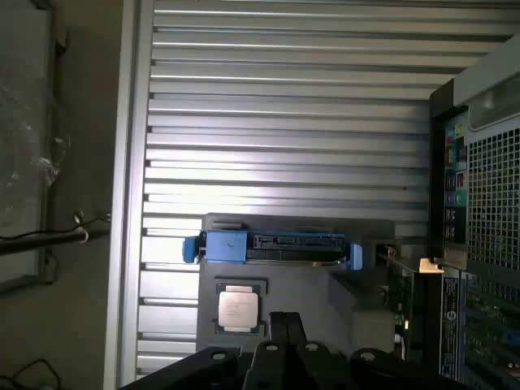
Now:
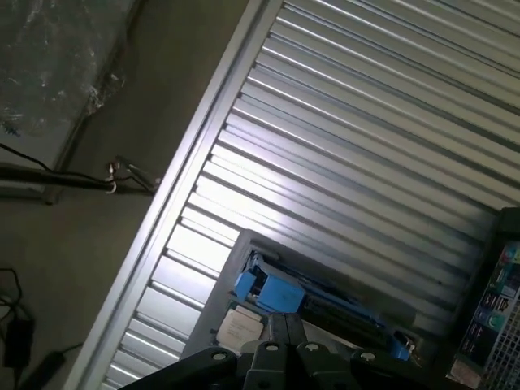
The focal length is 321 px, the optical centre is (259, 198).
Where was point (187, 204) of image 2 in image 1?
[144, 214]
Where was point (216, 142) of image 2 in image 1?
[147, 147]
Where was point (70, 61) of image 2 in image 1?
[10, 142]
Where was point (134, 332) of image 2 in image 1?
[145, 353]
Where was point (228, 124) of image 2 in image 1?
[151, 126]
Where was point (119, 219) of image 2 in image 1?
hidden
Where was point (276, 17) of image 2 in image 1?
[156, 11]
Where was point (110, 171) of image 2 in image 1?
[77, 221]
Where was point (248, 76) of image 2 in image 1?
[151, 75]
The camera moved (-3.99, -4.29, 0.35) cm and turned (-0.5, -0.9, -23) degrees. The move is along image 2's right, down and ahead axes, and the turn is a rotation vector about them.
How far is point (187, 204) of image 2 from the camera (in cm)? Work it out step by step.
Same point in image 1: (144, 214)
Lens distortion: small
Without the rotation = (144, 214) rotated by (0.5, 0.9, 23) degrees = (153, 166)
Disparity in y = 166 - 204 = -38 px
Pixels from centre = 166 - 198 = -32 px
Depth = (focal length * move down - pixels from centre * move ahead) / disparity = (321 * (-4.29) - (-32) * 0.35) / (-38) = (-1377.09 - (-11.2)) / (-38) = -1365.89 / (-38) = 35.9 cm
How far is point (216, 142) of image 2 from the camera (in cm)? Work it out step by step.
Same point in image 1: (147, 147)
Lens distortion: small
Without the rotation = (147, 147) rotated by (0.5, 0.9, 23) degrees = (182, 106)
Disparity in y = 106 - 142 = -36 px
Pixels from centre = 106 - 198 = -92 px
Depth = (focal length * move down - pixels from centre * move ahead) / disparity = (321 * (-4.29) - (-92) * 0.35) / (-36) = (-1377.09 - (-32.2)) / (-36) = -1344.89 / (-36) = 37.4 cm
